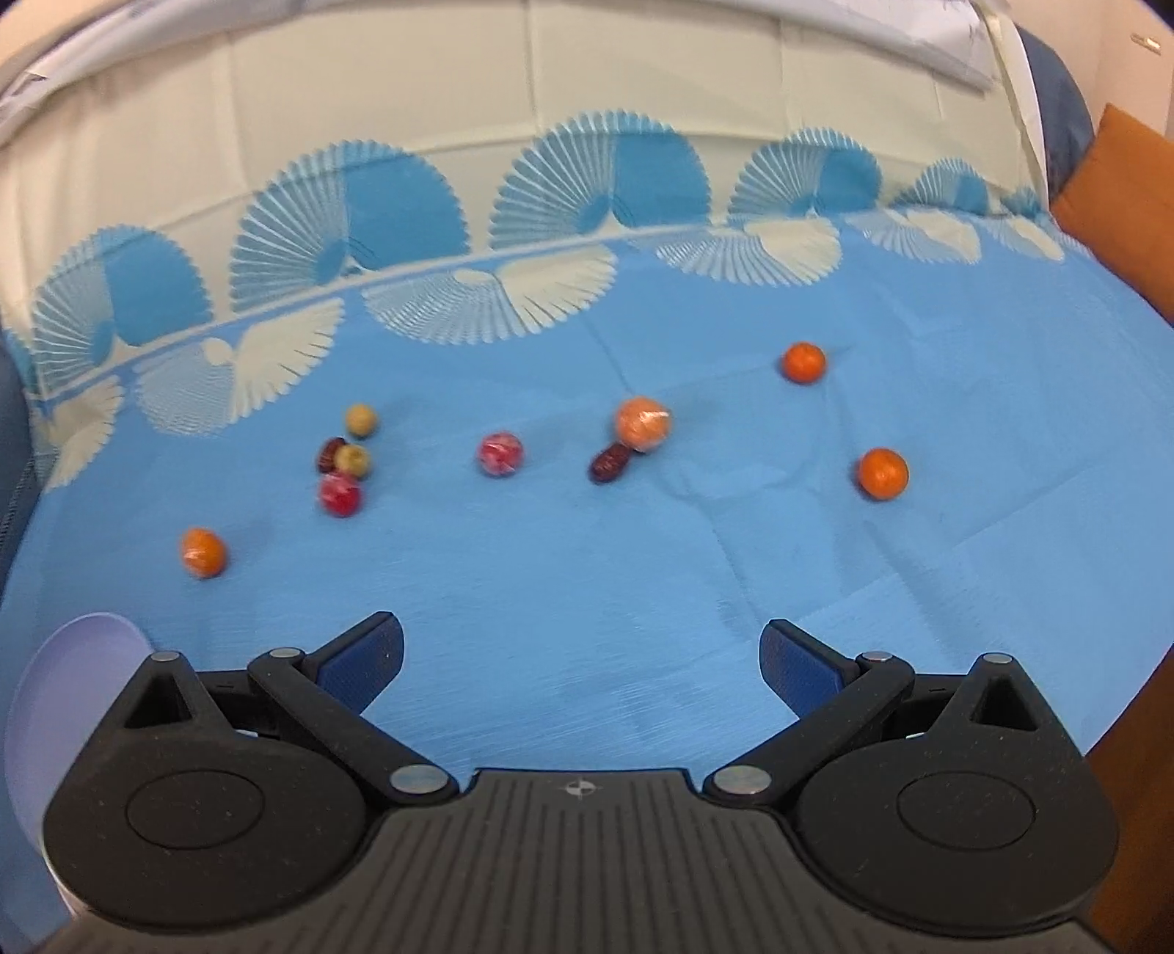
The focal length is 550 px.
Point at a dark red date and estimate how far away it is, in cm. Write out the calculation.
Location: (609, 465)
Opposite edges: (592, 482), (627, 447)
Size in the image = √((627 − 592)² + (482 − 447)²) = 49 px
True size ≈ 3.5 cm
Distance from the camera = focal length × true size / size in the image = 550 × 3.5 / 49 = 39.3 cm
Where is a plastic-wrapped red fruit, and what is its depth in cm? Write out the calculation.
Location: (499, 455)
Opposite edges: (479, 465), (521, 444)
Size in the image = √((521 − 479)² + (465 − 444)²) = 47 px
True size ≈ 3.2 cm
Distance from the camera = focal length × true size / size in the image = 550 × 3.2 / 47 = 37.4 cm
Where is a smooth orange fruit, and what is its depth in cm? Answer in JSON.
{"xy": [882, 472], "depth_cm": 34.2}
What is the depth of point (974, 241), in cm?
61.8
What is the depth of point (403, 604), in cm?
32.4
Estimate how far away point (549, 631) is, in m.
0.309
